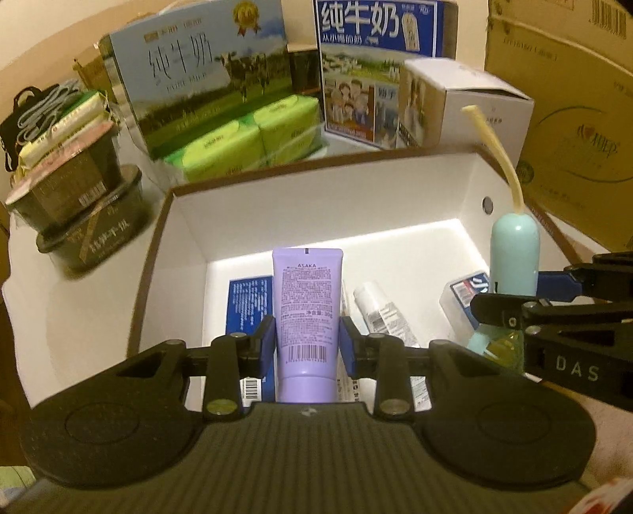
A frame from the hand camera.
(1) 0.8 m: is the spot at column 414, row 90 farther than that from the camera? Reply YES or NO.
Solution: NO
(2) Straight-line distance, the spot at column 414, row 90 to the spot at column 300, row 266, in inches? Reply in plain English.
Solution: Measured point to point, the spot at column 414, row 90 and the spot at column 300, row 266 are 11.0 in apart.
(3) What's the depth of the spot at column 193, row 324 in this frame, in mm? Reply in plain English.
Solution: The distance from the camera to the spot at column 193, row 324 is 269 mm.
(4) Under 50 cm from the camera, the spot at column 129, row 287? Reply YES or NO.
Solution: YES
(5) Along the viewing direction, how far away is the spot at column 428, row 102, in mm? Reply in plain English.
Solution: In camera coordinates, the spot at column 428, row 102 has a depth of 279 mm.
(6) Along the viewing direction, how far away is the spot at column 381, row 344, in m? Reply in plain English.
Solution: In this image, the depth of the spot at column 381, row 344 is roughly 0.100 m.
